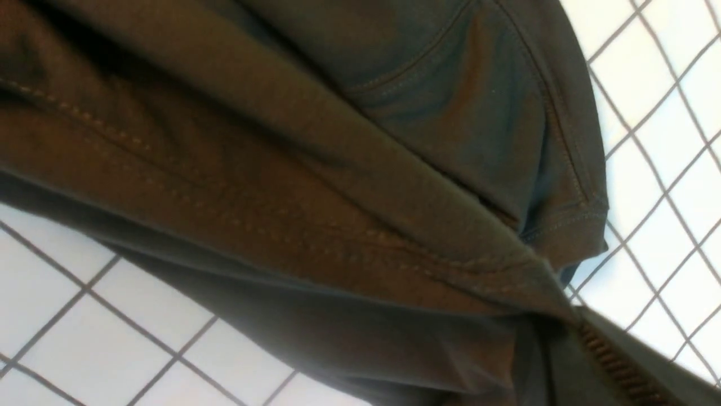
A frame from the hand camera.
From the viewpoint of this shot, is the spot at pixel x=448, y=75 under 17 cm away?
no
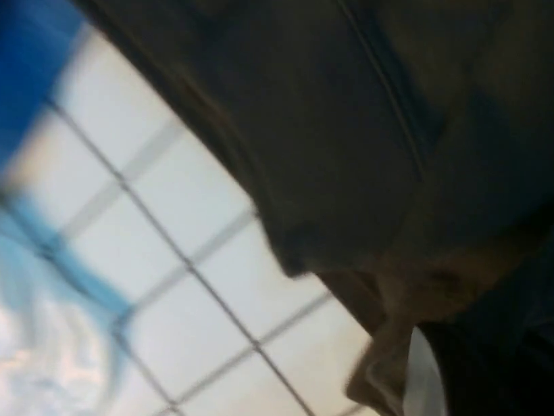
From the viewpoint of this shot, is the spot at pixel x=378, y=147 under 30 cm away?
yes
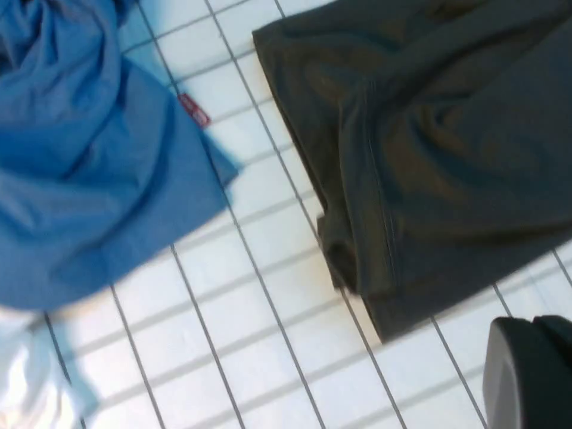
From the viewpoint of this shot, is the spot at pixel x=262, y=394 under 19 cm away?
no
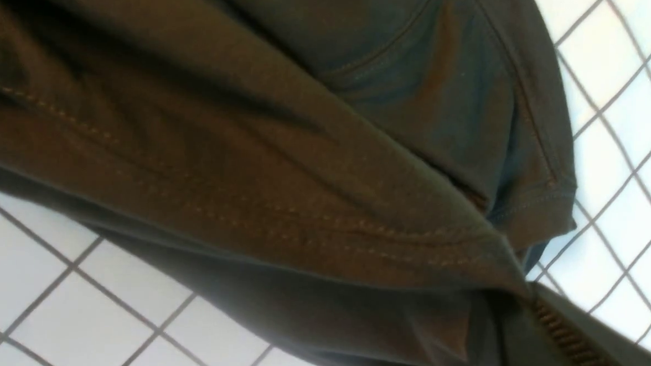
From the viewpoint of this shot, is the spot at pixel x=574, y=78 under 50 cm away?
yes
